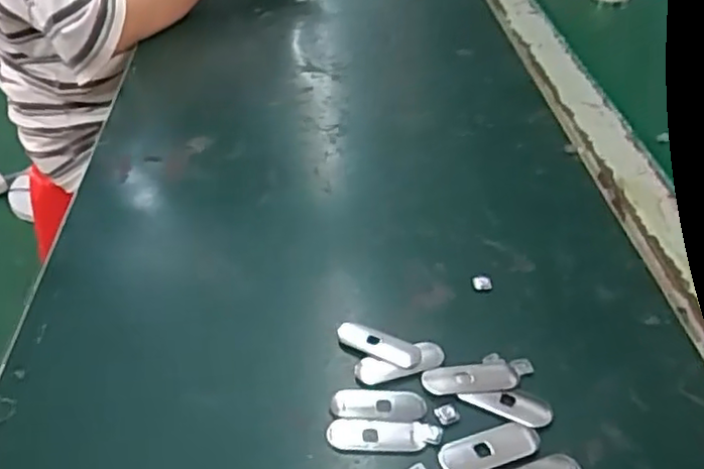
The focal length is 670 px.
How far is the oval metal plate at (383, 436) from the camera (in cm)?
34.5
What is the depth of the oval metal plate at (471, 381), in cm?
36.4
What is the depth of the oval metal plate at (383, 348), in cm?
39.2
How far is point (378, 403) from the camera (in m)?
0.357
